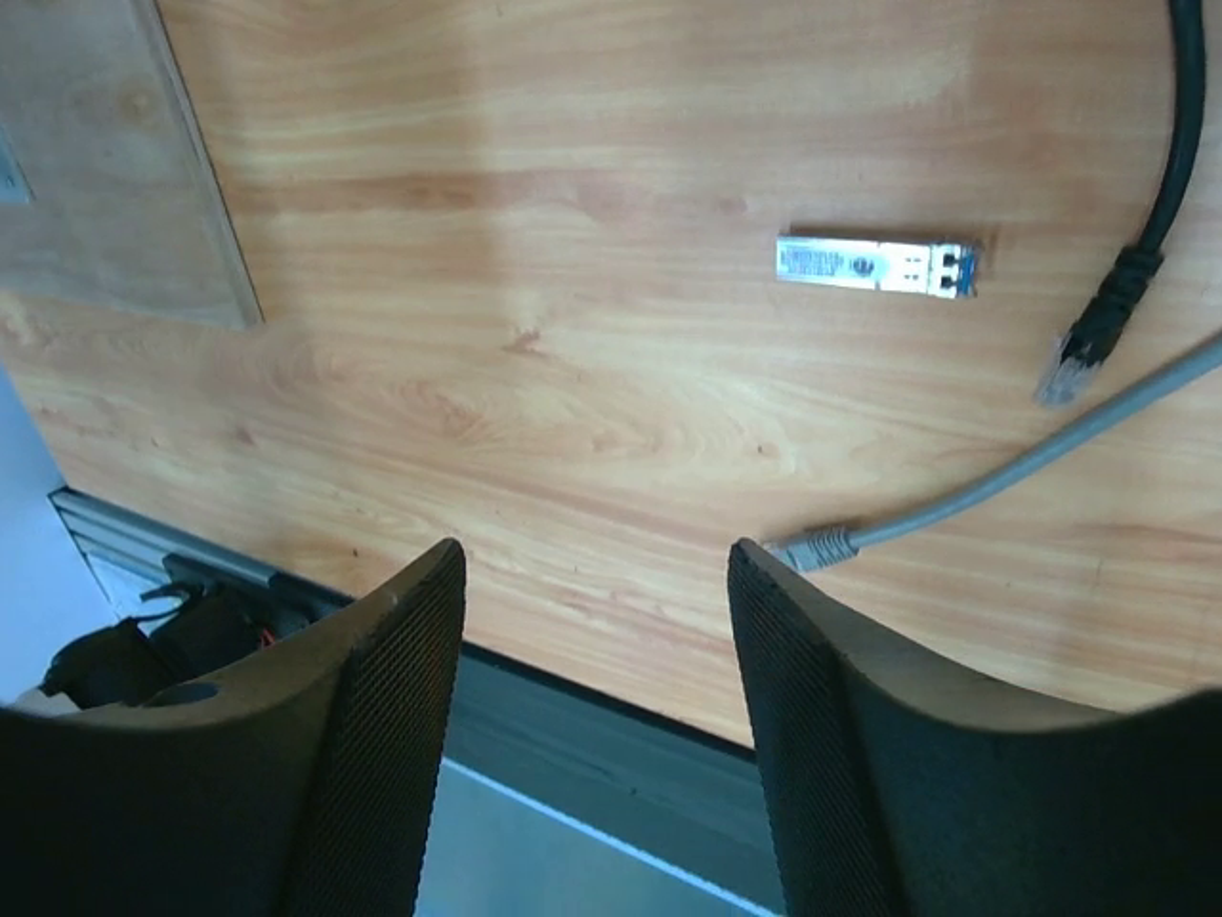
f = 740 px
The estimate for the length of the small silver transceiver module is 56 mm.
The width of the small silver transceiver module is 14 mm.
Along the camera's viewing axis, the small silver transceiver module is 205 mm out.
